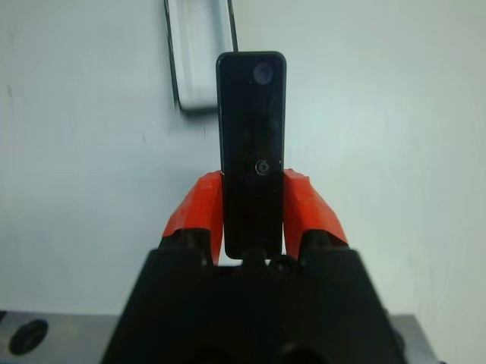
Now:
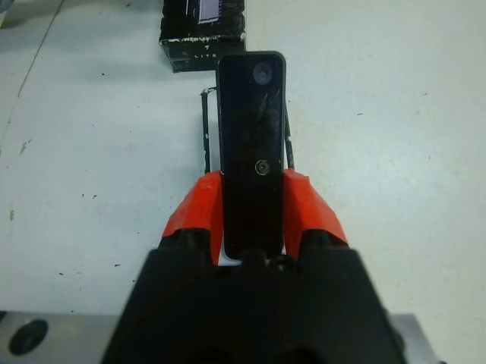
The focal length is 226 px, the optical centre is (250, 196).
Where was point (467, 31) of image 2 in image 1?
out of view
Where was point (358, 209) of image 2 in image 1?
[290, 81]
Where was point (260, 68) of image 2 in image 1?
moved
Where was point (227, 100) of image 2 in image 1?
on the gripper
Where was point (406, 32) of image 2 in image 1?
out of view
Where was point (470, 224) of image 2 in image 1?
[370, 91]
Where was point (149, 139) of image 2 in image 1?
[123, 27]
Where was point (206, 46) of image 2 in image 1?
out of view
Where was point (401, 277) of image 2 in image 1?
[318, 127]
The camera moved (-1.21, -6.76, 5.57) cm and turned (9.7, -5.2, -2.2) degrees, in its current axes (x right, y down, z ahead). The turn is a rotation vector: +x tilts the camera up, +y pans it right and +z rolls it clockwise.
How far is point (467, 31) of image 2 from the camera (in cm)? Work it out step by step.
Match in image 1: out of view, so can't triangulate
Estimated depth ≈ 16.5 cm
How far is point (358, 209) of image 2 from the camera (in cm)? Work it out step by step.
Match in image 1: (290, 81)
Lens distortion: small
With the camera's turn undone = (290, 81) rotated by (-9.7, 5.2, 2.2) degrees = (312, 126)
Parallax in y = 126 - 209 = -83 px
Pixels from centre = 126 - 196 = -70 px
Depth = (focal length × move down - pixels from centre × move ahead) / parallax = (226 × (-6.76) - (-70) × 5.57) / (-83) = (-1527.76 - (-389.9)) / (-83) = -1137.86 / (-83) = 13.7 cm
